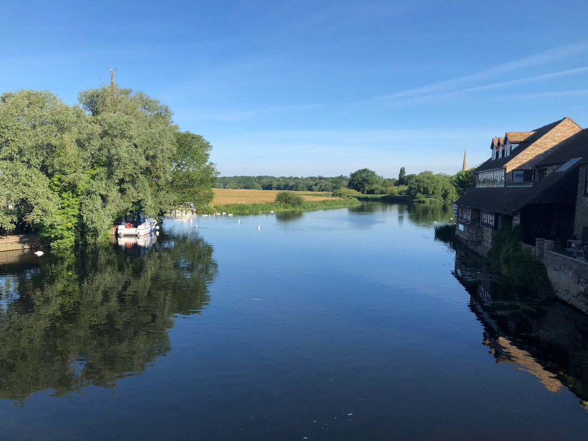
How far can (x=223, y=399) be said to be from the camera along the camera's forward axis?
12537 millimetres

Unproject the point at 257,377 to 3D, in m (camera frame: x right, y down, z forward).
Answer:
(-1.24, 5.33, 13.90)

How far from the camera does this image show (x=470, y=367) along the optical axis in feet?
48.6

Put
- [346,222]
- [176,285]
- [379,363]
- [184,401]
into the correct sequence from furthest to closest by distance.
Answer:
[346,222], [176,285], [379,363], [184,401]

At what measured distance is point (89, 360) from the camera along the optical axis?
1505 centimetres

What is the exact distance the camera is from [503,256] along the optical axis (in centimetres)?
2897

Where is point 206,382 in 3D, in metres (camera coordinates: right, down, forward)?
(-2.90, 5.34, 13.56)

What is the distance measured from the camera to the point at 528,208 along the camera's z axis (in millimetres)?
28796

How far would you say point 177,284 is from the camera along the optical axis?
2635cm

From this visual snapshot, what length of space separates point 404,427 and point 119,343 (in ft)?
37.7

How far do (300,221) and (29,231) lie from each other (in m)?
40.4

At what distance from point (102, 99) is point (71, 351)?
42138 millimetres

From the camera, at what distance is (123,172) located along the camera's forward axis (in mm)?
39704

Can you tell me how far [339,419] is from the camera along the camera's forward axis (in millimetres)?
11509

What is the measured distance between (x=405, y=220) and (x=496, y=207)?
4005 centimetres

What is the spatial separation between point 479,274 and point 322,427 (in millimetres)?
22869

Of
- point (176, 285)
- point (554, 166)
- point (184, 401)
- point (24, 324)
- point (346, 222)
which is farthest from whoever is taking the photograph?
point (346, 222)

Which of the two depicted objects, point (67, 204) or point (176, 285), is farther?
point (67, 204)

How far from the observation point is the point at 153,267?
103 ft

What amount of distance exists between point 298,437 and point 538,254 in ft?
68.5

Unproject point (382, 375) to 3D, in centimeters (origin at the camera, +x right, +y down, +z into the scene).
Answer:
(304, 535, 1414)

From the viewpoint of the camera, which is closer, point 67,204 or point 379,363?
point 379,363

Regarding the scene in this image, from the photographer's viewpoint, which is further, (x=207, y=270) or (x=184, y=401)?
(x=207, y=270)
